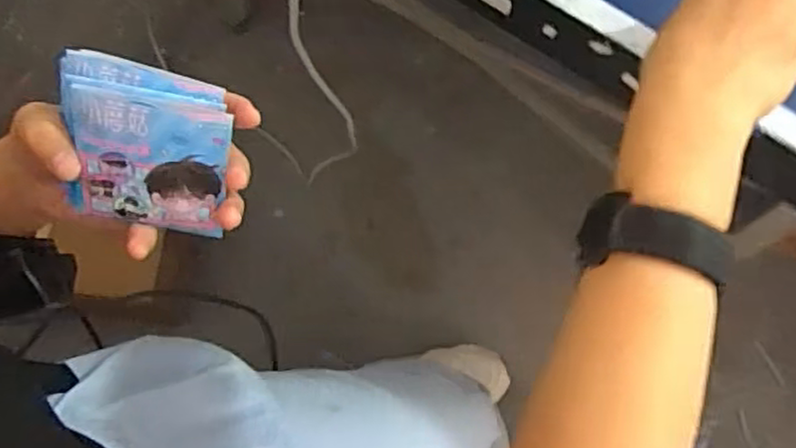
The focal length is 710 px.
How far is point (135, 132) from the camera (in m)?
0.32
